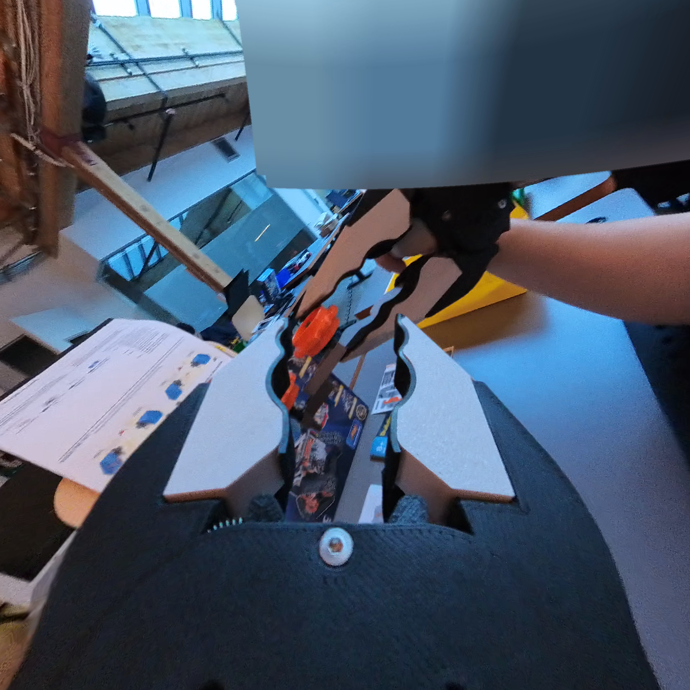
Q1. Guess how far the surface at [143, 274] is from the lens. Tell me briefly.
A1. Estimated at 163.9 inches.

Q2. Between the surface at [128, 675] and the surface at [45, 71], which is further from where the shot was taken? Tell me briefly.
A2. It's the surface at [45, 71].

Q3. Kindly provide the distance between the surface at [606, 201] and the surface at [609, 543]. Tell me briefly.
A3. ~22.7 inches

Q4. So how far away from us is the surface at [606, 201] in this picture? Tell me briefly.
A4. The depth is 21.0 inches.

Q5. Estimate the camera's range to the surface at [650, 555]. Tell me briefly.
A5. Estimated at 8.9 inches.

